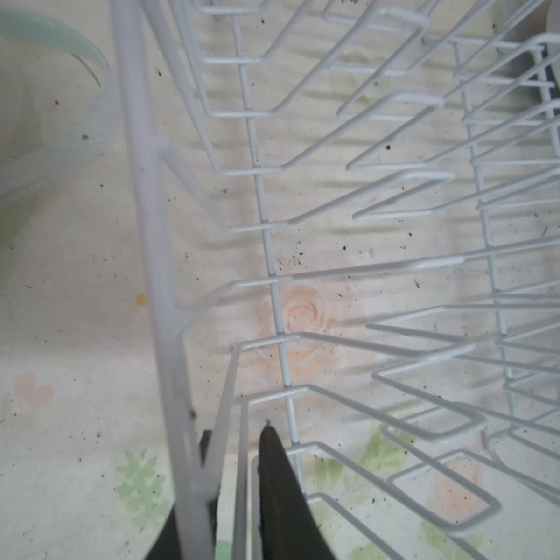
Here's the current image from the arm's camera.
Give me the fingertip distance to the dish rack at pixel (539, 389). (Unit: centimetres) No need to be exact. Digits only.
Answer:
26
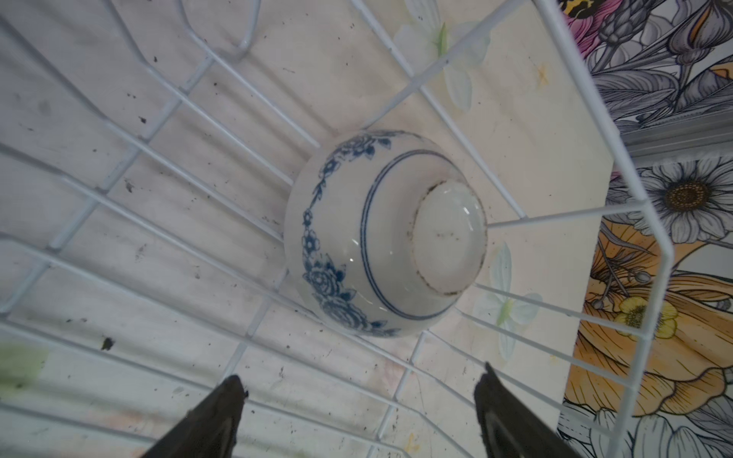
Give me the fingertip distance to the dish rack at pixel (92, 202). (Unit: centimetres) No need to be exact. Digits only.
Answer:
14
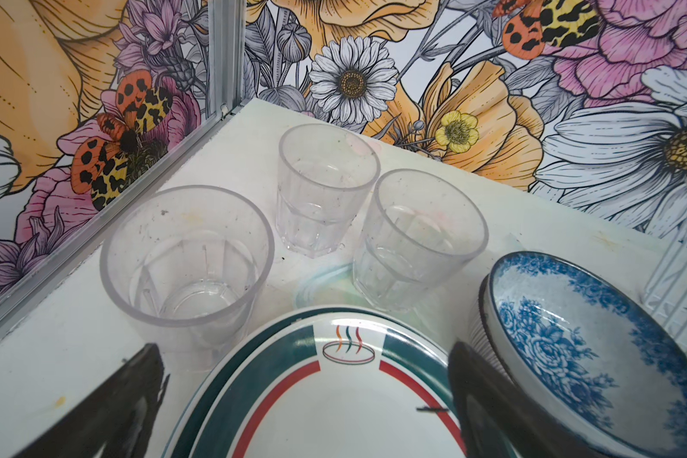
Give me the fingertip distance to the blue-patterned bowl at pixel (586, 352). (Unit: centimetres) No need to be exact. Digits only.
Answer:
24
